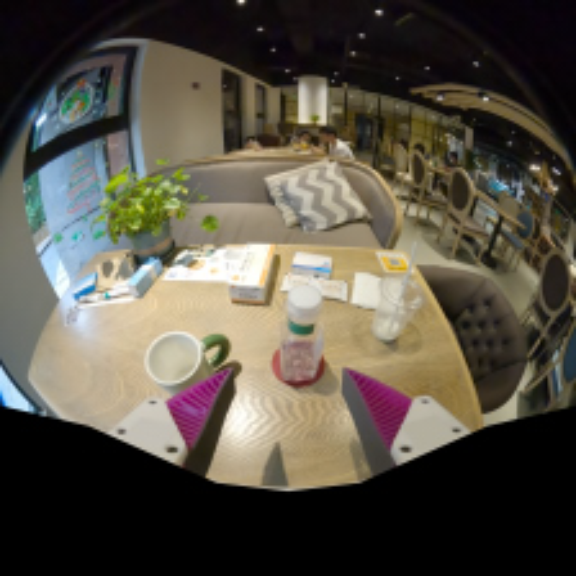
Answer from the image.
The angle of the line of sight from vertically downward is 48 deg.
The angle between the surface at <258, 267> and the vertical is 87 deg.
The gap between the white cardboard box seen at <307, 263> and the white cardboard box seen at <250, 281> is 4.0 cm.
